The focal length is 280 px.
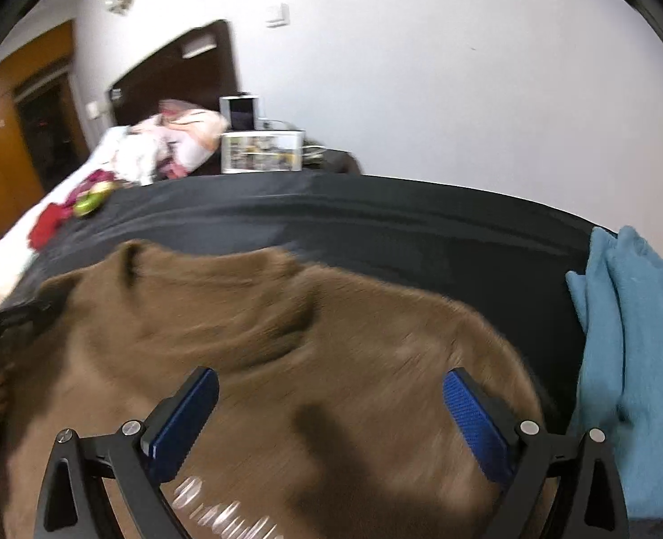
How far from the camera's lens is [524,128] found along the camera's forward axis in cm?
53.6

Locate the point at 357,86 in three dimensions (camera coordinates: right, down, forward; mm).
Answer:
(78, -571, 721)

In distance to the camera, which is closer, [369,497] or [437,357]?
[369,497]

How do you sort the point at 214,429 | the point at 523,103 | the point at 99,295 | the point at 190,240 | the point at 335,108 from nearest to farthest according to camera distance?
1. the point at 214,429
2. the point at 99,295
3. the point at 190,240
4. the point at 523,103
5. the point at 335,108

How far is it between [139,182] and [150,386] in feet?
3.821

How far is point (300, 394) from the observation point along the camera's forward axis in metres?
0.144

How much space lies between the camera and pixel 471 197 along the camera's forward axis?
293 mm

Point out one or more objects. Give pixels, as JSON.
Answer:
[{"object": "blue garment", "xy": [633, 355]}]

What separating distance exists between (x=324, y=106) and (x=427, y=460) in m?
0.971

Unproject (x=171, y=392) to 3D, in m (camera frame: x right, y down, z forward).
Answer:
(-0.102, 0.076, 0.142)

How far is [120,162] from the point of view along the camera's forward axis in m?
1.007

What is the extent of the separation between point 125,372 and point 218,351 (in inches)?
3.08

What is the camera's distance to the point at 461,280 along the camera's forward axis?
20.8 centimetres

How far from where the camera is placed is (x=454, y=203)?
0.930 ft

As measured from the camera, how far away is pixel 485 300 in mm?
194

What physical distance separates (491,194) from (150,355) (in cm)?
39.3

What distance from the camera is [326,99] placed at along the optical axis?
80.5 centimetres

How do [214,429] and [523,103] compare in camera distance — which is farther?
[523,103]
